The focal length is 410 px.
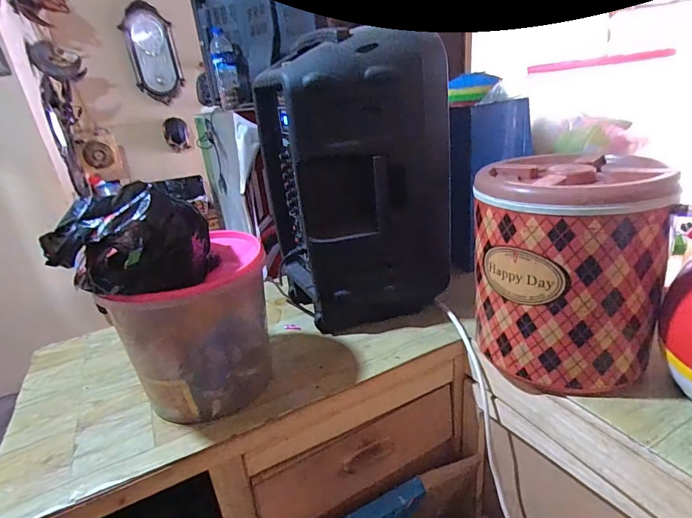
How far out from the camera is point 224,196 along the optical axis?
5.279ft

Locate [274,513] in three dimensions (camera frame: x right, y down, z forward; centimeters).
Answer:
(-12.1, 42.8, 69.4)

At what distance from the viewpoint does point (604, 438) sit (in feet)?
1.867

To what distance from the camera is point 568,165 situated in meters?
0.660

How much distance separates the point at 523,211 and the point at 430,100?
29.4cm

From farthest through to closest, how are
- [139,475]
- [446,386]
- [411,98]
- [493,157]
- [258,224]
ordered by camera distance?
[258,224], [493,157], [446,386], [411,98], [139,475]

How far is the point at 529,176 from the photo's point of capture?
683 mm

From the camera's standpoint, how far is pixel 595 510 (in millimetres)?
643

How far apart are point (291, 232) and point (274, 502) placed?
54.1 cm

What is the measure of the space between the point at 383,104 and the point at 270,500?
2.283 feet

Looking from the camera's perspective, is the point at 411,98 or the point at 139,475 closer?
the point at 139,475

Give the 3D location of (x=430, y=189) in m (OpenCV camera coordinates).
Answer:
(0.163, -0.135, 0.801)

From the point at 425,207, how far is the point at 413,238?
6.7 cm

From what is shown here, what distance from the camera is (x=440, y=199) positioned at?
818 millimetres

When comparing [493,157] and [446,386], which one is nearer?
[446,386]

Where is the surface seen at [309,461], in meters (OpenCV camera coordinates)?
(-0.062, 0.346, 0.705)

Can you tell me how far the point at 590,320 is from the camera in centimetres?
57.1

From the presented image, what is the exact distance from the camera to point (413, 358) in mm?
756

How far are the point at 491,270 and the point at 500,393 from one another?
25.2cm

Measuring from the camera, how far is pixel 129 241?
1.791 ft

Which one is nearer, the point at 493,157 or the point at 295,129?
the point at 295,129

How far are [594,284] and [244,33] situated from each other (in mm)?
1307

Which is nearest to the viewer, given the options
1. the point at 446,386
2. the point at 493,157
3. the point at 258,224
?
the point at 446,386
